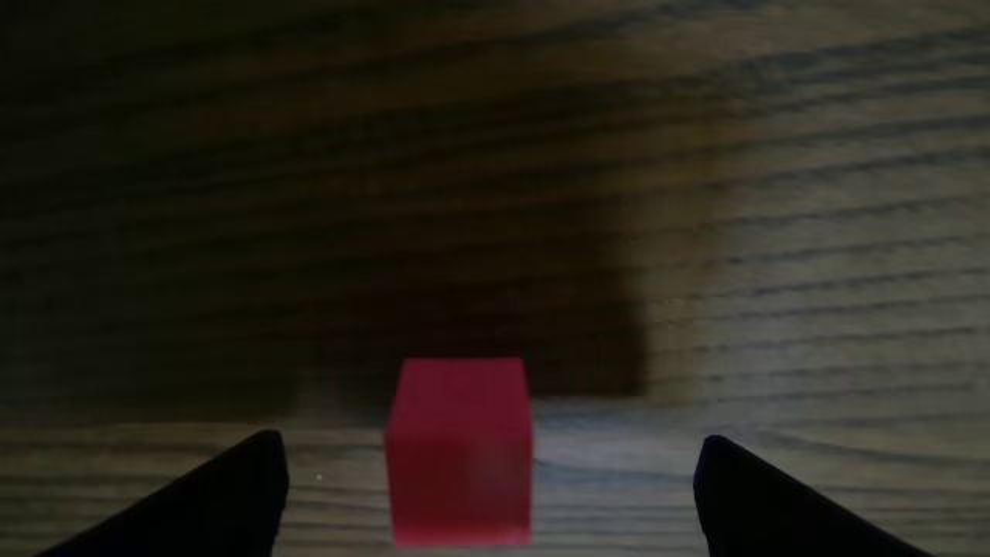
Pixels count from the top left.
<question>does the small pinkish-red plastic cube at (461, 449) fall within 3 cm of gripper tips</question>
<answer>Yep.</answer>
